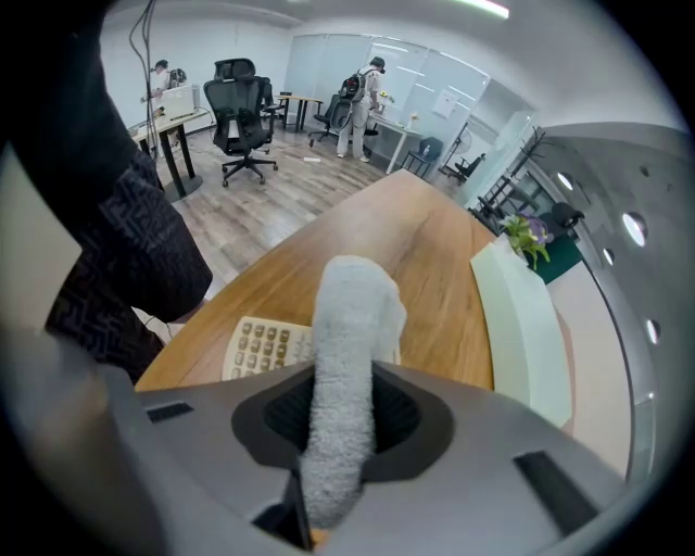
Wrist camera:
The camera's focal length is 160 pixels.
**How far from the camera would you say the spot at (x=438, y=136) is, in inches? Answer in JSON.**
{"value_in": 82.7}

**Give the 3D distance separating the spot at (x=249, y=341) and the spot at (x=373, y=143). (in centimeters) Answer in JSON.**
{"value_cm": 353.8}

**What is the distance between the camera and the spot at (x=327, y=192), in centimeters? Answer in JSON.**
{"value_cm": 155.8}

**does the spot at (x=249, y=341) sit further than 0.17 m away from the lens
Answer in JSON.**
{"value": false}

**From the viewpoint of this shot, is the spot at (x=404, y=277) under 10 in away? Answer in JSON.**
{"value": true}

